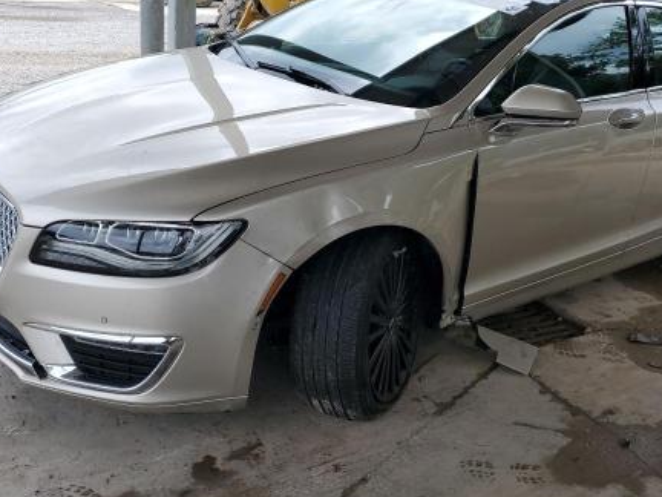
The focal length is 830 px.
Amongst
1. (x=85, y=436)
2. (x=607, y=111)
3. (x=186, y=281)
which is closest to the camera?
(x=186, y=281)

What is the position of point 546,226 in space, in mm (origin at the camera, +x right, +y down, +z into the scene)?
(903, -93, 3439)

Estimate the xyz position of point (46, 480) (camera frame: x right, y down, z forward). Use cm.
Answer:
(-90, 73, 270)

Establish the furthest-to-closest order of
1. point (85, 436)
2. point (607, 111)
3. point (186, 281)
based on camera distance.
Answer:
point (607, 111) > point (85, 436) > point (186, 281)

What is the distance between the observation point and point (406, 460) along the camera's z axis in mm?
2895

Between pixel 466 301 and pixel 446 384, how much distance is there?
37cm

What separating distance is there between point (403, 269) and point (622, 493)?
1.06 m

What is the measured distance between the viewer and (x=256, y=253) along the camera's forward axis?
8.20ft

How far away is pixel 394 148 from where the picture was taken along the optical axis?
285 cm

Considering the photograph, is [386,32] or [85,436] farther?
[386,32]

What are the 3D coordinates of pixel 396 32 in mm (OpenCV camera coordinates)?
(281, -930, 3539)

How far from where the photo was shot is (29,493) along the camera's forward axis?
265 cm

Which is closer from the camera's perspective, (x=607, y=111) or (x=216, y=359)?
(x=216, y=359)

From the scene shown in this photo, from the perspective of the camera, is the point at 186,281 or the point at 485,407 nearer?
the point at 186,281

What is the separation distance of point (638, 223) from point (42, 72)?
7.81 meters

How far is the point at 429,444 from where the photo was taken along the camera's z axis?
3.00 m

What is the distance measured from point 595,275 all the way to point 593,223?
1.13 feet

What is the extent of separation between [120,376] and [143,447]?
433mm

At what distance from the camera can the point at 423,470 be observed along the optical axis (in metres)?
2.86

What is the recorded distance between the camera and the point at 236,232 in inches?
97.5

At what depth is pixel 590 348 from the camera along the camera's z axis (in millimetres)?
3806

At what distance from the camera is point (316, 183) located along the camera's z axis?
264 cm

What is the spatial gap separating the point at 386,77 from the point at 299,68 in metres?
0.43
